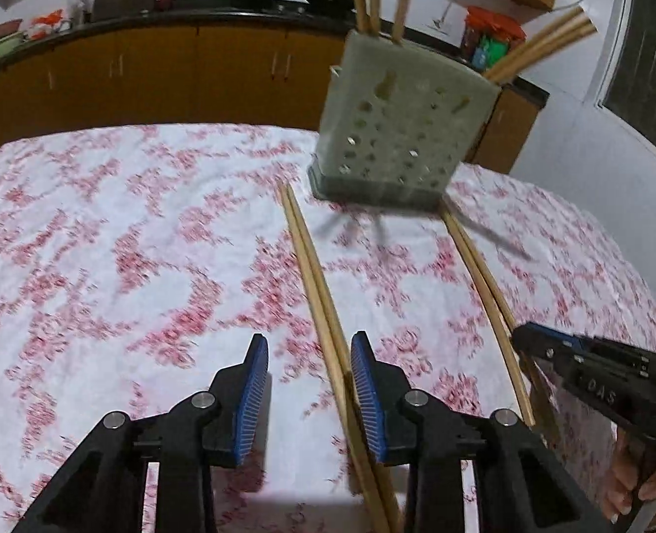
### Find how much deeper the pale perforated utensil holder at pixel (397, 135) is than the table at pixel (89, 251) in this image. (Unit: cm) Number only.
6.1

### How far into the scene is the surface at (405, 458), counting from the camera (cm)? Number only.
6.7

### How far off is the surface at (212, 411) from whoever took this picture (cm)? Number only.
7.4

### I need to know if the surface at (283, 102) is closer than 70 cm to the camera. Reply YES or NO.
NO

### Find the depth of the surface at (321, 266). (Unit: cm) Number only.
20.5

